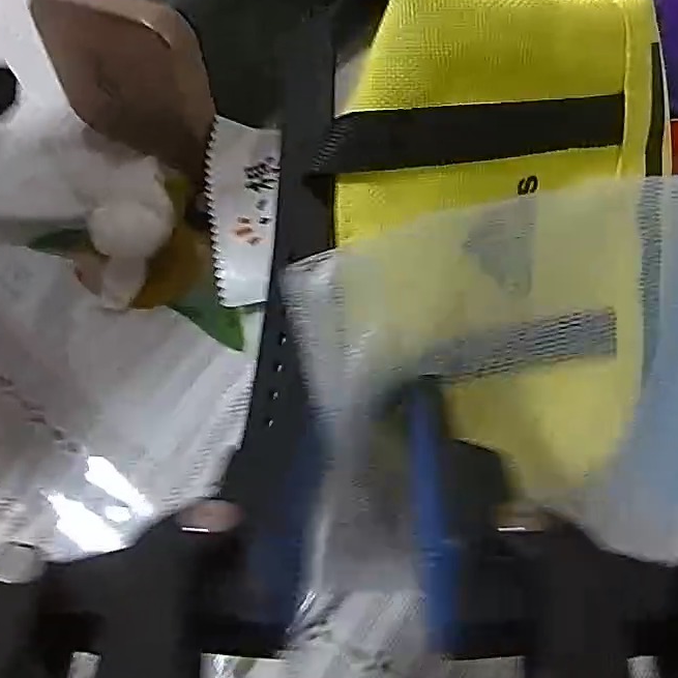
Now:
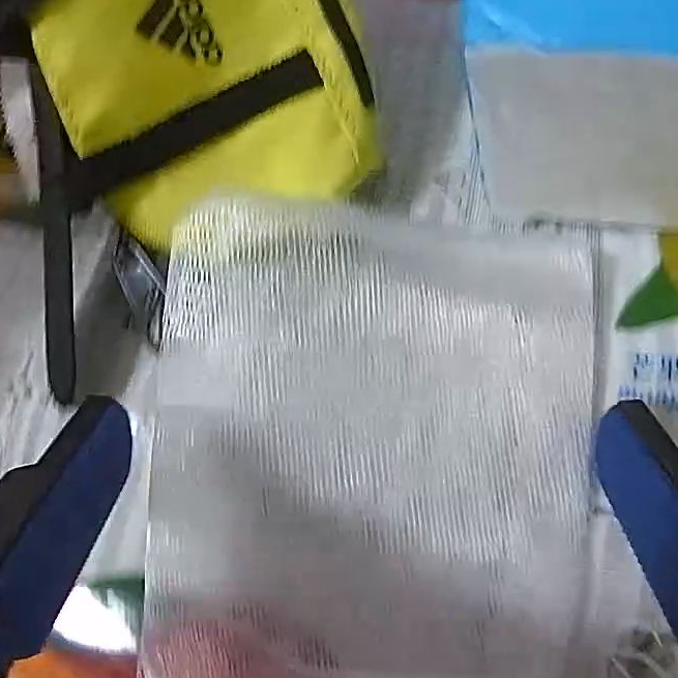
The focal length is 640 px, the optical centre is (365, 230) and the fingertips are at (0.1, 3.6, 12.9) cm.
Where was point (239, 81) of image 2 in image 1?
[538, 324]
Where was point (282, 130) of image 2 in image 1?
[560, 388]
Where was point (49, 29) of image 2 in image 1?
[361, 201]
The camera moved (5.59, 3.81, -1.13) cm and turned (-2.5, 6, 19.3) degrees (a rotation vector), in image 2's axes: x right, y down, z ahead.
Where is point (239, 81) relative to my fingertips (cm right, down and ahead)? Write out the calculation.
In image 1: (538, 324)
Lens distortion: small
With the camera's turn undone = (538, 324) rotated by (2.5, -6, -19.3) degrees = (484, 245)
Parallax in x = 484 - 239 = 245 px
Pixels from centre = 484 - 365 = 119 px
Depth = (focal length · move right - pixels from centre · move ahead) / parallax = (640 · 5.59 - 119 · (-1.13)) / 245 = (3577.6 - (-134.47)) / 245 = 3712.07 / 245 = 15.2 cm
Right of the camera ≈ -3.1 cm
Down from the camera ≈ -3.6 cm
From the fingertips = (right, down, depth) - fingertips = (-3.1, -3.6, 15.2) - (0.1, 3.6, 12.9) = (-3.2, -7.2, 2.3) cm
Would the fingertips close on that exact spot? no
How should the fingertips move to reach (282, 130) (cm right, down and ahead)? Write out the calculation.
In image 1: (560, 388)
Lens distortion: large, but it mostly cancels out here
With the camera's turn undone = (560, 388) rotated by (2.5, -6, -19.3) degrees = (524, 296)
Parallax in x = 524 - 282 = 242 px
Pixels from centre = 524 - 365 = 159 px
Depth = (focal length · move right - pixels from centre · move ahead) / parallax = (640 · 5.59 - 159 · (-1.13)) / 242 = (3577.6 - (-179.67)) / 242 = 3757.27 / 242 = 15.5 cm
Right of the camera = (x - centre x) · depth / focal length = (282 - 365) · 15.5 / 640 = -2.0 cm
Down from the camera = (y - centre y) · depth / focal length = (130 - 230) · 15.5 / 640 = -2.4 cm
From the fingertips = (right, down, depth) - fingertips = (-2.0, -2.4, 15.5) - (0.1, 3.6, 12.9) = (-2.1, -6.0, 2.6) cm
Would the fingertips close on that exact spot? no
